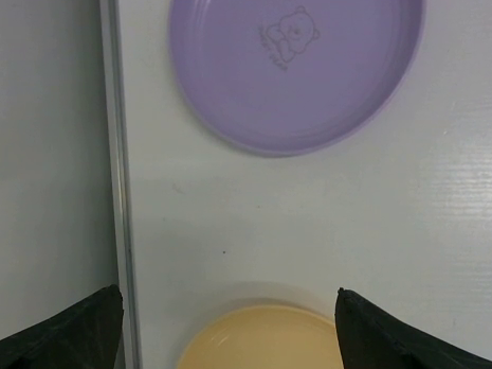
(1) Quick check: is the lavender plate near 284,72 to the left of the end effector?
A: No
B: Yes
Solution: A
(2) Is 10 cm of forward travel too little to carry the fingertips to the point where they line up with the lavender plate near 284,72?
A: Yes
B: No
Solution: A
